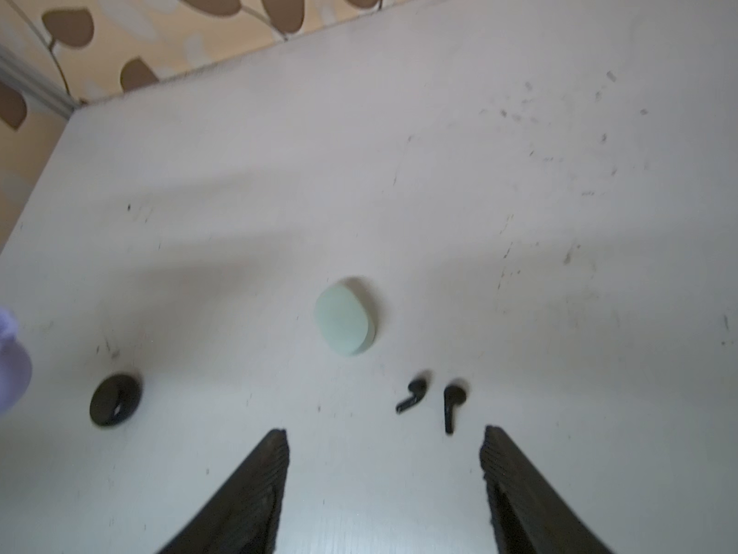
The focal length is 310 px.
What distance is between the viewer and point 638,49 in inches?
10.81

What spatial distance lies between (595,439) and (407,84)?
0.367 m

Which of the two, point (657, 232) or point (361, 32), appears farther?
point (361, 32)

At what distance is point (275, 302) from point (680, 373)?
324 millimetres

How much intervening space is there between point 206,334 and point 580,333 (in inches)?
13.55

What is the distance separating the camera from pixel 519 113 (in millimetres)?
296

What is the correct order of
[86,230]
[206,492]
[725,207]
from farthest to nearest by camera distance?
[86,230], [206,492], [725,207]

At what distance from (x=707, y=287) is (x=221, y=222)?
0.457 m

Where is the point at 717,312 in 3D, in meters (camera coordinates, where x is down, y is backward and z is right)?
(0.022, -0.195, 0.232)

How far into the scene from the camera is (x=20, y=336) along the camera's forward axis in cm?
44.5

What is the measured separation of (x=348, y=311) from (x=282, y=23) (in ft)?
1.545

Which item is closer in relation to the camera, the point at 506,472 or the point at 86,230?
the point at 506,472

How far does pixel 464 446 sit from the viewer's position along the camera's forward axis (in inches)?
8.76

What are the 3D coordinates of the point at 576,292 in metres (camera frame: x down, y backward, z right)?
(0.011, -0.228, 0.158)

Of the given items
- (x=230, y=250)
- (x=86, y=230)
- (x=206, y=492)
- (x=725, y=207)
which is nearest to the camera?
(x=725, y=207)

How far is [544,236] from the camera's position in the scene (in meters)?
0.249

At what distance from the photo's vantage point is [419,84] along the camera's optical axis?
1.161ft

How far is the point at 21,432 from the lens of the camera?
38.3 cm

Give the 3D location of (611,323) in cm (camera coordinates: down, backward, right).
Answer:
(3.1, -21.4, 17.4)

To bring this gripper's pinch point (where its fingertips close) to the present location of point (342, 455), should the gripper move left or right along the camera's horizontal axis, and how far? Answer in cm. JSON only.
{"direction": "left", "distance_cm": 2.4}

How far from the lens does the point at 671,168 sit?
23.2cm

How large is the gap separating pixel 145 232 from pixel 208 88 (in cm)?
24.3

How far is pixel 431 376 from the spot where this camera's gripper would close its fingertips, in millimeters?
159

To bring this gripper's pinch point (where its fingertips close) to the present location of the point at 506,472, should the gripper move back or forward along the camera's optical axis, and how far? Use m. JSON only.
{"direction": "back", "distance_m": 0.019}

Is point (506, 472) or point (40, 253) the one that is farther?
point (40, 253)

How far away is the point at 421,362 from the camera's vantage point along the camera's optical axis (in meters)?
0.251

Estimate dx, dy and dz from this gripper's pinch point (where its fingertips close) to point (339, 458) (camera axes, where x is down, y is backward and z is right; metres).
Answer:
(0.086, -0.154, -0.027)
